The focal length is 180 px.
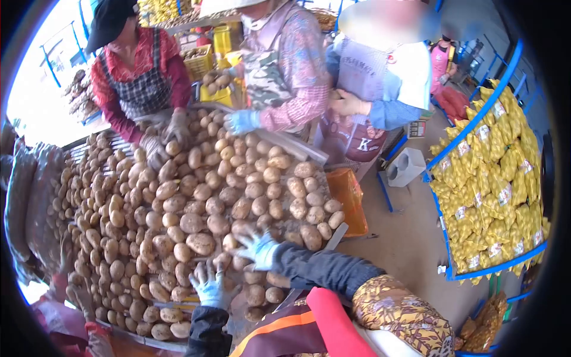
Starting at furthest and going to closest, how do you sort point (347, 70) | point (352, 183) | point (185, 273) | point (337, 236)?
1. point (352, 183)
2. point (347, 70)
3. point (337, 236)
4. point (185, 273)

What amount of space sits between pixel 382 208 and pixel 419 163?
0.538 m

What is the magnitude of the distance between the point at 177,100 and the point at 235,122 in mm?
318

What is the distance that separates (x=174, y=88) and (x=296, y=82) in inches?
22.21

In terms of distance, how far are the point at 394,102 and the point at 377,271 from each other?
574 millimetres

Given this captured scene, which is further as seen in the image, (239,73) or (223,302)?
(239,73)

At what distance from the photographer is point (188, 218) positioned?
0.509m

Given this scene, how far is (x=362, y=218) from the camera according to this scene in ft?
2.217

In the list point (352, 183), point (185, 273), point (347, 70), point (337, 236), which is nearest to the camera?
point (185, 273)

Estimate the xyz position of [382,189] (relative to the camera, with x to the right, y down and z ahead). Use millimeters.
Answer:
(931, 117, 1420)

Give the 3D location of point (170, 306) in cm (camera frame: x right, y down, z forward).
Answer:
(-34.1, 41.5, 39.3)

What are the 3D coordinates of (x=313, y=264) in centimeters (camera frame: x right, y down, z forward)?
(7.7, 18.9, 35.5)

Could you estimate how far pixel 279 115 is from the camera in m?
0.569

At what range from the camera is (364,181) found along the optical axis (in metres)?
1.612

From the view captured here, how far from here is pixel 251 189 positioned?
0.597 m

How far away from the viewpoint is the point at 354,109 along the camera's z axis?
23.44 inches

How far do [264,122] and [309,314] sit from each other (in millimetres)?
550

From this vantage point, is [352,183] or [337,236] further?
[352,183]

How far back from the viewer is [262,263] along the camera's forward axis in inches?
17.74

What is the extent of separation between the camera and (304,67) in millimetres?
394

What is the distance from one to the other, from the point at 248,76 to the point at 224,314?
72.0 cm

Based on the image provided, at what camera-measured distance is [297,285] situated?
1.319 feet

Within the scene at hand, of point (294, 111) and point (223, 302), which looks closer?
point (223, 302)
